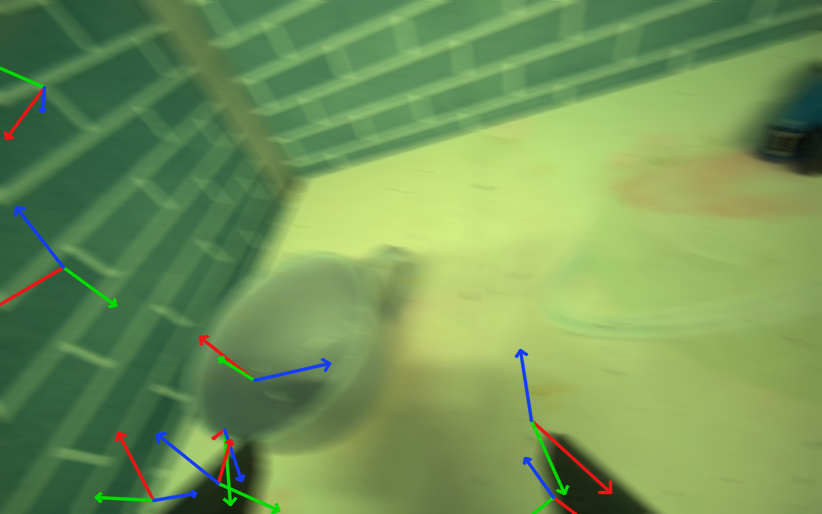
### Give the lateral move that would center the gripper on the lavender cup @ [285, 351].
left: 0.088m

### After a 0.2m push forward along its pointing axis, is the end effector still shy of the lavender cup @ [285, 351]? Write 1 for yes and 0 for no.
0

